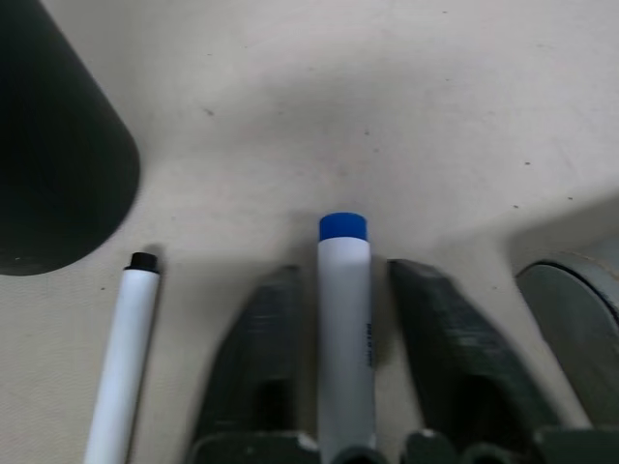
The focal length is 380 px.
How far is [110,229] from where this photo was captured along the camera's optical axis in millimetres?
113

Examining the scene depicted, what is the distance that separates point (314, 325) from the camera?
10.0 centimetres

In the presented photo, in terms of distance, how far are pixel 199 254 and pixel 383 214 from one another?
0.056 meters

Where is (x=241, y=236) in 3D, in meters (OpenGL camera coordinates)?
(-0.021, -0.001, -0.114)

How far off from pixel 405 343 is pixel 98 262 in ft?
0.294

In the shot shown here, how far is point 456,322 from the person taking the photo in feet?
0.231

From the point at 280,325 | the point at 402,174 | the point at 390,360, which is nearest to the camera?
the point at 280,325

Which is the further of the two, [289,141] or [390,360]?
[289,141]

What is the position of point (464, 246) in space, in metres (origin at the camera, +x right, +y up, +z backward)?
(0.046, -0.004, -0.112)

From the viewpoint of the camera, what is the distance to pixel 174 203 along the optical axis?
0.119m

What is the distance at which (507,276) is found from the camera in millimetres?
109

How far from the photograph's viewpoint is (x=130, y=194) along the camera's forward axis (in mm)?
116

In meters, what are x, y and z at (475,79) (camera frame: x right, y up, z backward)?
(0.060, 0.056, -0.137)

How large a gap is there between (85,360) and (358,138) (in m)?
0.105

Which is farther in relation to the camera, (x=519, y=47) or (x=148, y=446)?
(x=519, y=47)

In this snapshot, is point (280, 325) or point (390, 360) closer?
point (280, 325)

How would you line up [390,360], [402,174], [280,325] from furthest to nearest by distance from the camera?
[402,174]
[390,360]
[280,325]

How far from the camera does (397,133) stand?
12.8 centimetres

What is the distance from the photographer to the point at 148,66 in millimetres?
141

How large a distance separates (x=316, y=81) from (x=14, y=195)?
0.098m

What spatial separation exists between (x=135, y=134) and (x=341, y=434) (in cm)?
11.2

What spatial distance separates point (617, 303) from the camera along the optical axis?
80mm

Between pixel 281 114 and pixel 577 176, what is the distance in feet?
0.326
